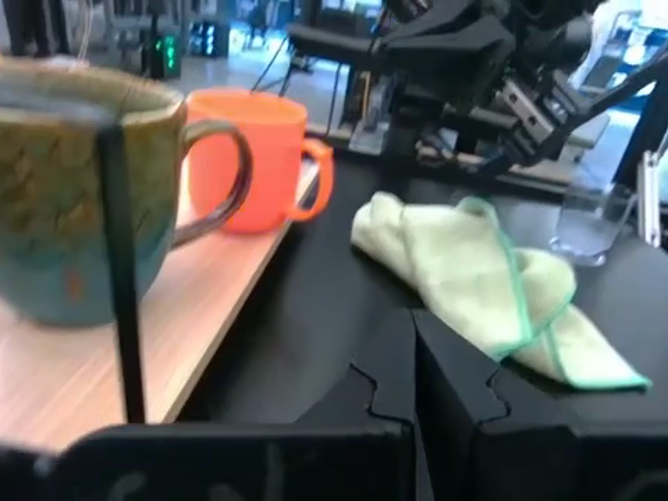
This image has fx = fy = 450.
<question>What's the camera depth reading for pixel (260, 228)? Measure in millimetres. Number only.</question>
<answer>354</answer>
<question>What's nearer the camera in this picture, pixel (611, 437) or pixel (274, 408)?</question>
<answer>pixel (611, 437)</answer>
<question>What's the range from the camera to pixel (224, 46)? Measure in millimetres. Number only.</question>
<answer>5279</answer>
